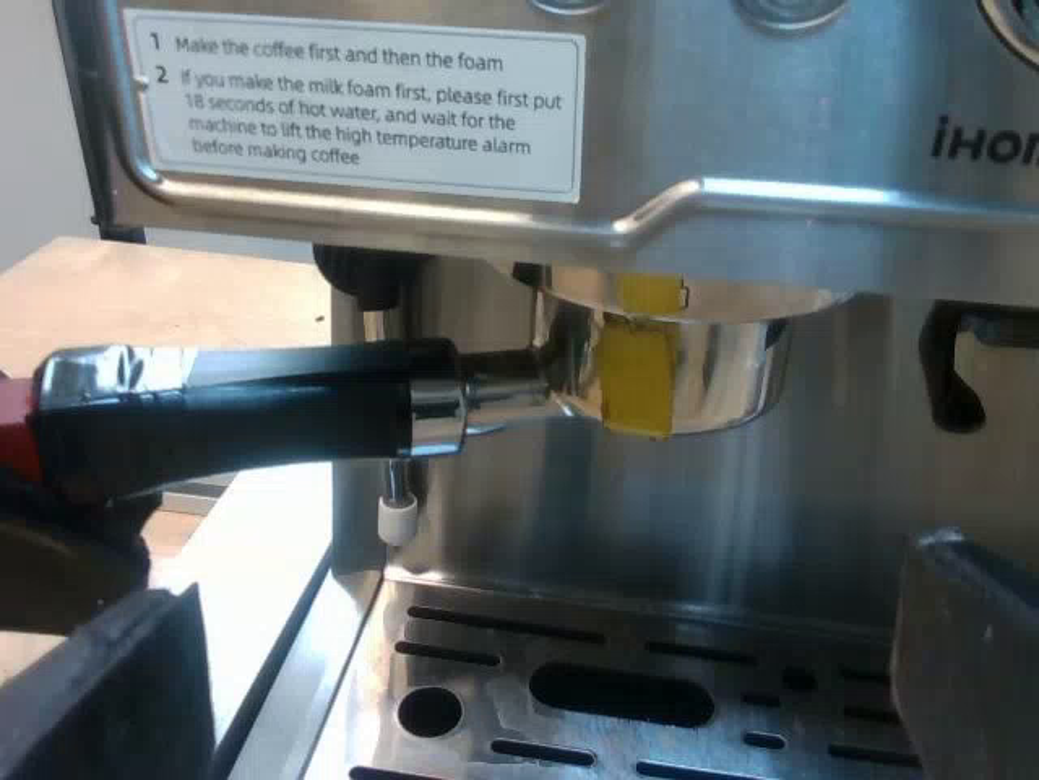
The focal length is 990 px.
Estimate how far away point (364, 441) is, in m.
0.23
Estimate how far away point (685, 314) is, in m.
0.18
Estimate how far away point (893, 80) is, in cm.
14.1
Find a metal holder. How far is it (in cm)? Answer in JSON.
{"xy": [698, 366], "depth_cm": 21.7}
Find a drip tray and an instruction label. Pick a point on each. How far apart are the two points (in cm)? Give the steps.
Drip tray: pixel (650, 683), depth ~ 30.8 cm
Instruction label: pixel (357, 106), depth ~ 15.3 cm
Offset in the image plane ~ 14.6 cm
Depth offset = 30.8 - 15.3 = 15.5 cm
Total distance = sqrt(offset in the image plane**2 + depth offset**2) = sqrt(14.6**2 + 15.5**2) = 21.3 cm
